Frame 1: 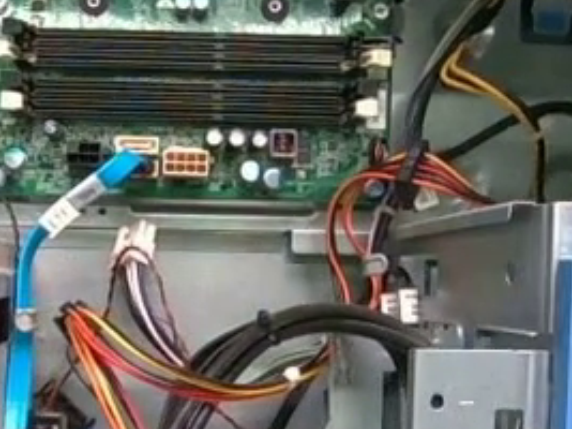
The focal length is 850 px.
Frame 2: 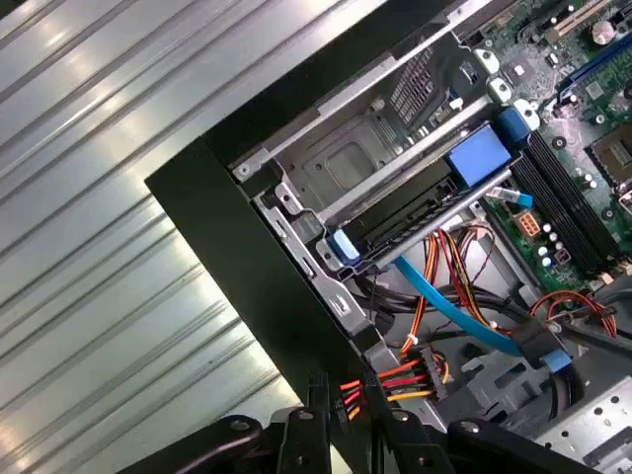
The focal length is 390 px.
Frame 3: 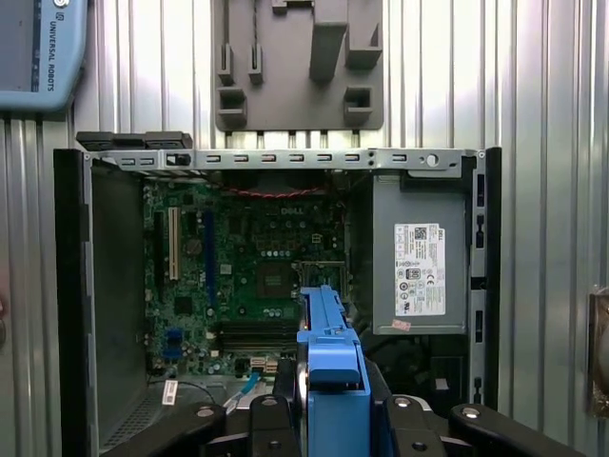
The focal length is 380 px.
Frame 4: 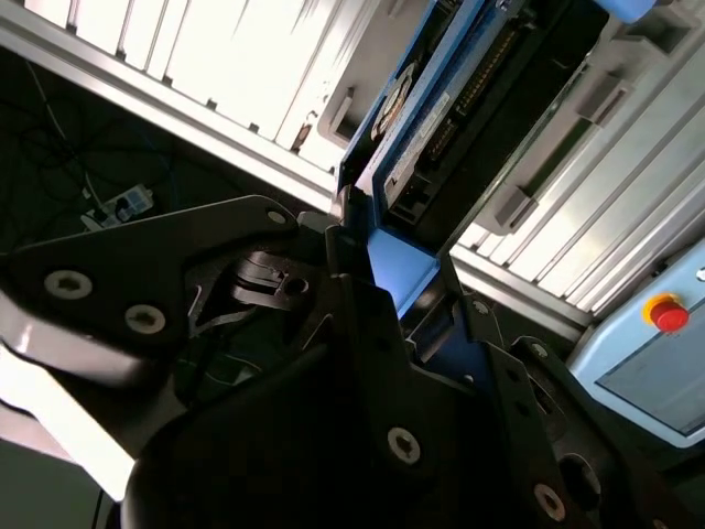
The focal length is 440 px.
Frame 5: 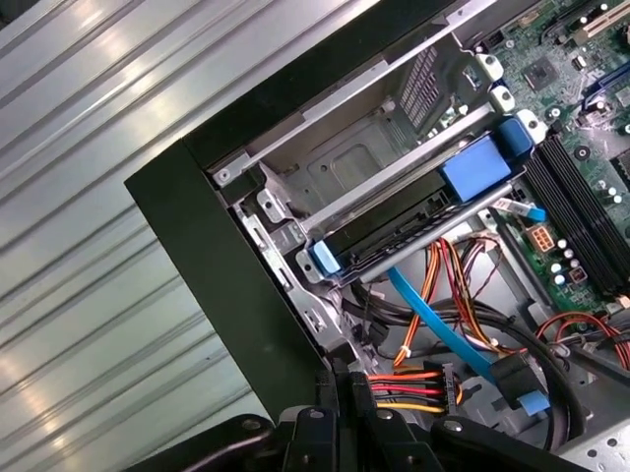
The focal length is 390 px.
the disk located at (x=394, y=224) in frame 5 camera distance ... 0.189 metres.
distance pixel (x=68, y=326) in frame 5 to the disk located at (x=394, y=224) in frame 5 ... 0.342 metres.
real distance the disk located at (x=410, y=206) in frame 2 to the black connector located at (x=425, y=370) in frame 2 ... 0.081 metres.
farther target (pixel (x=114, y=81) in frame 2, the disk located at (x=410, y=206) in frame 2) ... Pixel (x=114, y=81) in frame 2.
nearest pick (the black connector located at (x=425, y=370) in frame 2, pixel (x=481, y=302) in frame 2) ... The black connector located at (x=425, y=370) in frame 2.
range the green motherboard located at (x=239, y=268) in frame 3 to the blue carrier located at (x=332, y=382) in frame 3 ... 0.343 metres.
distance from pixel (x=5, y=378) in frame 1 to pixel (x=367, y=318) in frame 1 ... 0.123 metres.
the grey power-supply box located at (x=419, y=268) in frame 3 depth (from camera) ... 0.316 metres.
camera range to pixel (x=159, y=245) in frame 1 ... 0.356 metres.
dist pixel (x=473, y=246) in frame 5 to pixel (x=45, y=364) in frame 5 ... 0.410 metres.
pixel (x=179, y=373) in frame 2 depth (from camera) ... 0.360 metres.
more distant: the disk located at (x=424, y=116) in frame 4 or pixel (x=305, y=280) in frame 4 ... The disk located at (x=424, y=116) in frame 4.
